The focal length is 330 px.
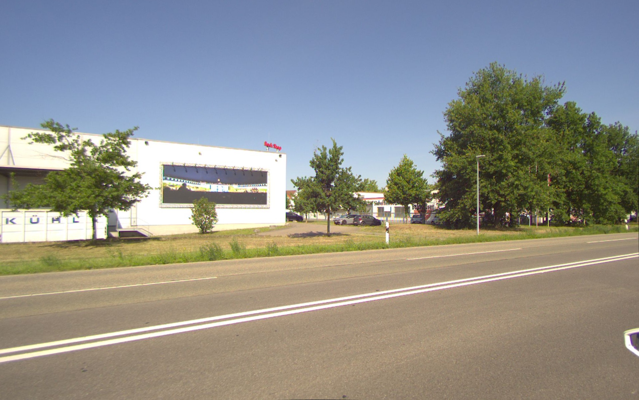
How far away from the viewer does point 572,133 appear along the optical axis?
38886 mm

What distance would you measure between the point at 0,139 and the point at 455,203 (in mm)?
41505

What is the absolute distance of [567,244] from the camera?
1398cm

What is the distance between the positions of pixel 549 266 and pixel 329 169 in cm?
1552

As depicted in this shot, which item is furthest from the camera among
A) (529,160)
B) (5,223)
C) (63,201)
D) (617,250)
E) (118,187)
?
(529,160)

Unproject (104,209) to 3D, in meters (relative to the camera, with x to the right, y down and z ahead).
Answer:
(-10.34, 0.32, 15.55)

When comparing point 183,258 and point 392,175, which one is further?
point 392,175

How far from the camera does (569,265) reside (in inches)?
318

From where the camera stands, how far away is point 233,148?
37340 millimetres

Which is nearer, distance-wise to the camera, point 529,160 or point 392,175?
point 529,160

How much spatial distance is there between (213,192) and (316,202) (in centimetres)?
1870

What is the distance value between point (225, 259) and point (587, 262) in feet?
33.1

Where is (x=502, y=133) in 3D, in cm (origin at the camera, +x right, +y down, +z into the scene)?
(1805, -658, 3272)

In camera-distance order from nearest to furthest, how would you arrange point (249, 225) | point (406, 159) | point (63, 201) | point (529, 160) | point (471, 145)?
point (63, 201) → point (529, 160) → point (471, 145) → point (406, 159) → point (249, 225)

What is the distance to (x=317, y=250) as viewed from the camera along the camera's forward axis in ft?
40.7

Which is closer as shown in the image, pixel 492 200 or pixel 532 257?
pixel 532 257

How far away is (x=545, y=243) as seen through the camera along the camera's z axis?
1423 centimetres

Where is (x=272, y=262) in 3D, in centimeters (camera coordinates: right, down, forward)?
(-138, 161, 922)

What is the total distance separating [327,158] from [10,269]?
17.4 m

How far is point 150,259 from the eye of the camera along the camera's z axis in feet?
31.7

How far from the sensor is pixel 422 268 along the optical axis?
785cm

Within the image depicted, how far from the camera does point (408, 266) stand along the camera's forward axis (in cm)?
810

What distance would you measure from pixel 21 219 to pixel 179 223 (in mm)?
12762
